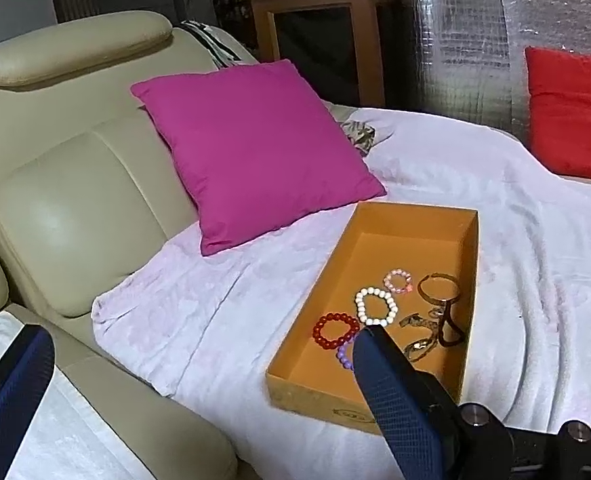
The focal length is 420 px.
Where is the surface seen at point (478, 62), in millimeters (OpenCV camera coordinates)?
(620, -545, 1168)

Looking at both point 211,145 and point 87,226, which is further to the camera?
point 211,145

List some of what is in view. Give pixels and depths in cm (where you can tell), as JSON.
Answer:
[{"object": "magenta pillow", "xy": [255, 148], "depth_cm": 74.5}, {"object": "orange tray", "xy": [398, 230], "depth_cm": 68.0}, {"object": "red pillow", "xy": [587, 118]}, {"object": "silver foil panel", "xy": [540, 23]}, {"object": "red bead bracelet", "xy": [335, 329]}]

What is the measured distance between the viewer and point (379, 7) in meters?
1.107

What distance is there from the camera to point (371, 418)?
386 mm

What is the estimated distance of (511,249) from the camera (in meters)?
0.630

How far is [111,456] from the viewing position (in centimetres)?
38.0

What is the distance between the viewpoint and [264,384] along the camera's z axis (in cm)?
47.9

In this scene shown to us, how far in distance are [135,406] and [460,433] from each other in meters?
0.474

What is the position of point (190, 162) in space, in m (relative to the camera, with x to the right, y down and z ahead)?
(-0.186, -0.138, 0.716)

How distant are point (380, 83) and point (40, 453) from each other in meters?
1.216

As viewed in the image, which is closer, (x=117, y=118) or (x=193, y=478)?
(x=193, y=478)

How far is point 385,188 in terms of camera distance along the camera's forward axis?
0.886m

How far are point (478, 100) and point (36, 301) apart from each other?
1372 mm

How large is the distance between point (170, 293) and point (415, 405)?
59.4 cm

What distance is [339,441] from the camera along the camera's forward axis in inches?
16.40

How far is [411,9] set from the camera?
1180 millimetres

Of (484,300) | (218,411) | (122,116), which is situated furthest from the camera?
(122,116)
